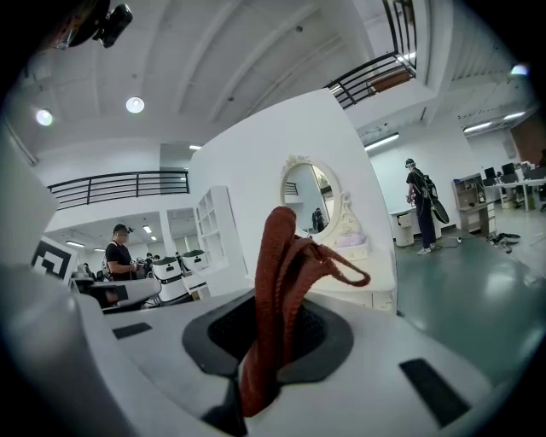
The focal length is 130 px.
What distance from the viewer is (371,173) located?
64.6 cm

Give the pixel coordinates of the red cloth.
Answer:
(281, 281)

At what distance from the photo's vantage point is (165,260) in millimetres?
2076

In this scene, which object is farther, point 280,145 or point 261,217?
point 261,217

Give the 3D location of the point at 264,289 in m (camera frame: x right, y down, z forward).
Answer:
(-0.006, 0.049, 0.083)

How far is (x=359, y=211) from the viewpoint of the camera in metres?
0.715

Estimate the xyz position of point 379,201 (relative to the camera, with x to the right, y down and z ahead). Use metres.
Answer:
(0.625, -0.104, 0.636)

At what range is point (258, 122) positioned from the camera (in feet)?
3.986

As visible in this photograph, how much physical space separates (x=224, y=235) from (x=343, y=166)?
59.20 inches

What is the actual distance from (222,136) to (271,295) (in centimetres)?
233.8

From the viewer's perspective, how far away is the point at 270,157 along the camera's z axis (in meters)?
1.160

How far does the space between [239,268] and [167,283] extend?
176.9 cm

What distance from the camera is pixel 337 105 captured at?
69.2cm

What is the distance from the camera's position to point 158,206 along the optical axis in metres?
2.567

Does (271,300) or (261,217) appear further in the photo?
(261,217)

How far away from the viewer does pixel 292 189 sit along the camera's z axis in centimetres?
109.3

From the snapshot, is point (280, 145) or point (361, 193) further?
point (280, 145)

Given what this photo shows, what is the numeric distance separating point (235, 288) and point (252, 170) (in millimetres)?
1468
